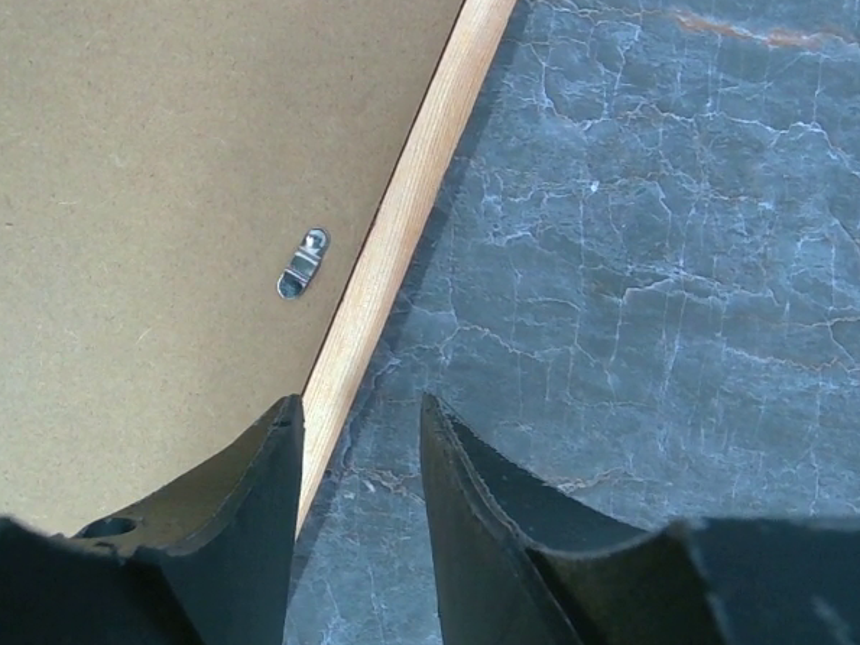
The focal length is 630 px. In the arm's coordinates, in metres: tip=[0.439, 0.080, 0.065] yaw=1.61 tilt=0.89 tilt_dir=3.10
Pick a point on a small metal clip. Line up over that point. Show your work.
Small metal clip: pixel (307, 261)
Going straight down, the gripper lands at: (348, 394)
Gap right in the picture ≈ -0.012 m
Gap up in the picture ≈ 0.041 m
Picture right, in the arm's axes = (cos(yaw), sin(yaw)) = (cos(1.61), sin(1.61)) = (-0.039, 0.999)
Picture up, in the arm's axes = (-sin(yaw), cos(yaw)) = (-0.999, -0.039)
Move = gap right × picture right + gap up × picture up = -0.012 × (-0.039, 0.999) + 0.041 × (-0.999, -0.039) = (-0.040, -0.014) m
New position = tip + move = (0.439, 0.080) + (-0.040, -0.014) = (0.399, 0.066) m
Distance to move = √((-0.040)² + (-0.014)²) = 0.042 m
Lined up to begin with (within 0.02 m)? 0.042 ≥ 0.02, so no
